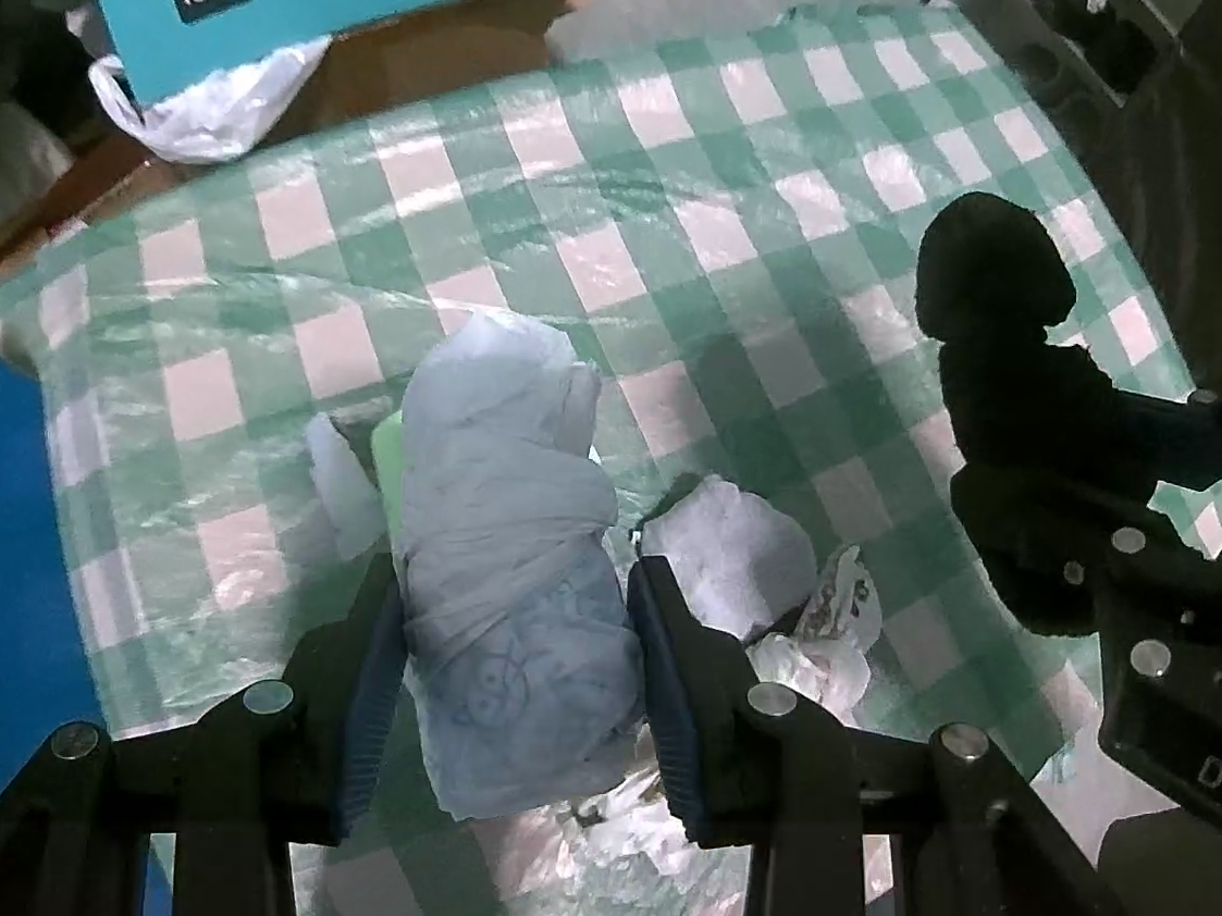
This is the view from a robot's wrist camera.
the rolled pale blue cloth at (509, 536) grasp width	1.4 inches
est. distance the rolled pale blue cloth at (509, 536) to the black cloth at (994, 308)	4.1 inches
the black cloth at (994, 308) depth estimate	4.2 inches
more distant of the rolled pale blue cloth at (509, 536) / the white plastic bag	the white plastic bag
